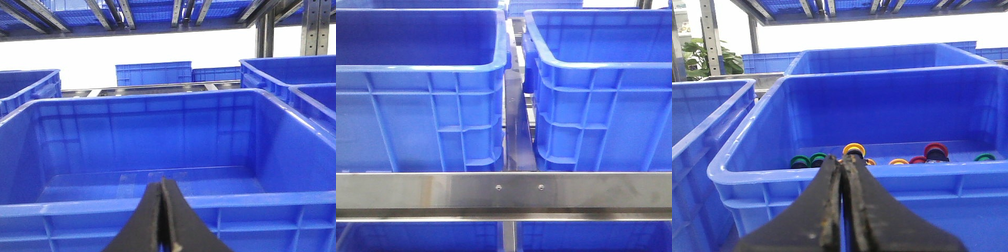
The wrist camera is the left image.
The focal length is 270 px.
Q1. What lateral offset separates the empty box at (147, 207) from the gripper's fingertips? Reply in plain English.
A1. The left-right offset of the empty box at (147, 207) with respect to the end effector is 5 mm to the left.

